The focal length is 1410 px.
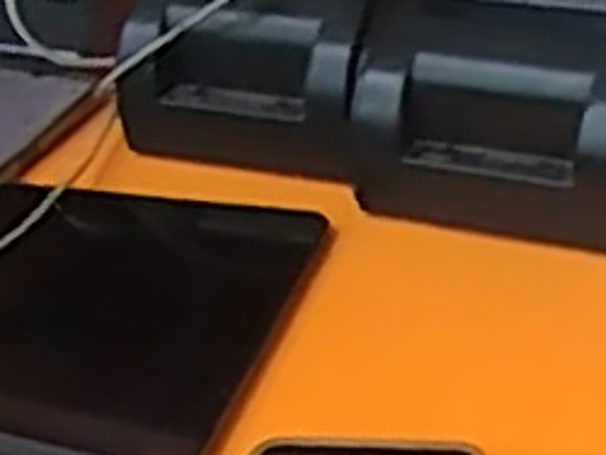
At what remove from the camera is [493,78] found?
58.9 centimetres

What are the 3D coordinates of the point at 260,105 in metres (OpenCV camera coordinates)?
(-0.020, -0.057, 0.657)

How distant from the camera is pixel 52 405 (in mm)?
933

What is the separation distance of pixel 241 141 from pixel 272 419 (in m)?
0.205

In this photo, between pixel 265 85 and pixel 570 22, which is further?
pixel 265 85

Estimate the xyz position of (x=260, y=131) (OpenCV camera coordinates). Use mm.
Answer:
(-20, -45, 660)

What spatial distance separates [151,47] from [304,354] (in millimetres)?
189

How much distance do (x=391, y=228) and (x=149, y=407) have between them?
0.387 m

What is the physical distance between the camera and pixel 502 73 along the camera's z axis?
589mm

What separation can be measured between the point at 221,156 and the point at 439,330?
176mm

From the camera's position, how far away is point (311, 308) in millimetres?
560

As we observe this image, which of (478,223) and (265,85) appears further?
(265,85)

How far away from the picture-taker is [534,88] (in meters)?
0.585

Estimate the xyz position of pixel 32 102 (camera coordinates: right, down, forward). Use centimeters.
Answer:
(-14.1, -6.5, 73.5)

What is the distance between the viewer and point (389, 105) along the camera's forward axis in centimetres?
60.2

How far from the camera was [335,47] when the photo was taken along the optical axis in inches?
24.20

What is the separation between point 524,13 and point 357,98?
81mm

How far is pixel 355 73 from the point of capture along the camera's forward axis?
2.012 feet

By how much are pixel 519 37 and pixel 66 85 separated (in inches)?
10.46

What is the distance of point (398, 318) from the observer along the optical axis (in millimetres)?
549
